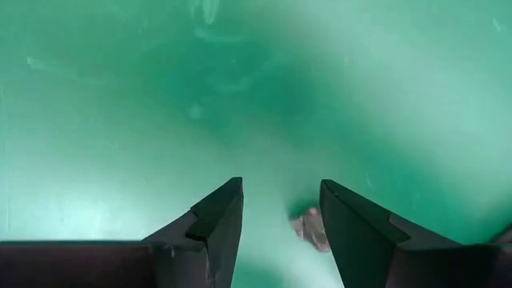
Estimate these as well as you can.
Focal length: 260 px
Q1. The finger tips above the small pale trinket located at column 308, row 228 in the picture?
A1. Yes.

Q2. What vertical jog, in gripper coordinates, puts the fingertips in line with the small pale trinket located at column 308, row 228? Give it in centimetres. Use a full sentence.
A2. The up/down move of the end effector in its own frame that lines it up with the small pale trinket located at column 308, row 228 is 4.0 centimetres down.

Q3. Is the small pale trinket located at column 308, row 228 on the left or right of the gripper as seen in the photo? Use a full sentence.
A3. Relative to the gripper, the small pale trinket located at column 308, row 228 is on the right.

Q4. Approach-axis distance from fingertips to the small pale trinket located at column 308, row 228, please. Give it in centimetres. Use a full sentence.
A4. Projected onto the approach axis, the distance from the fingertips to the small pale trinket located at column 308, row 228 comes to 2.6 centimetres.

